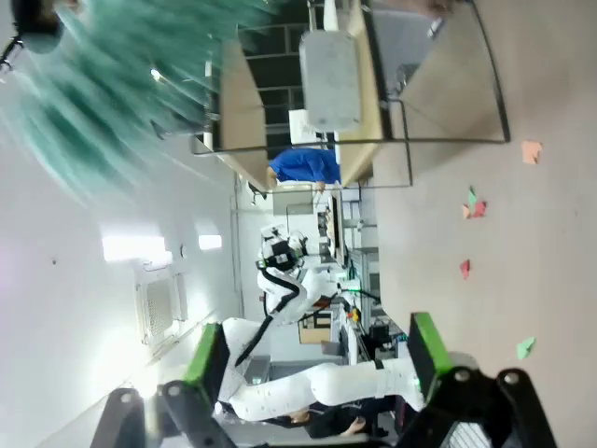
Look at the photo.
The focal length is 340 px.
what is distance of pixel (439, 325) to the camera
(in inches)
Roughly 23.3 in
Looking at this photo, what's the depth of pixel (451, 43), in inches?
Roughly 16.8 in
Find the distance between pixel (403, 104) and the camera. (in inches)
Roughly 28.0 in
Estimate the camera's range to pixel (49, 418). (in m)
Roughly 1.317 m
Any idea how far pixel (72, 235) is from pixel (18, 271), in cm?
Roughly 53.5 cm
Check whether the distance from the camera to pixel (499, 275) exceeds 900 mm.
No
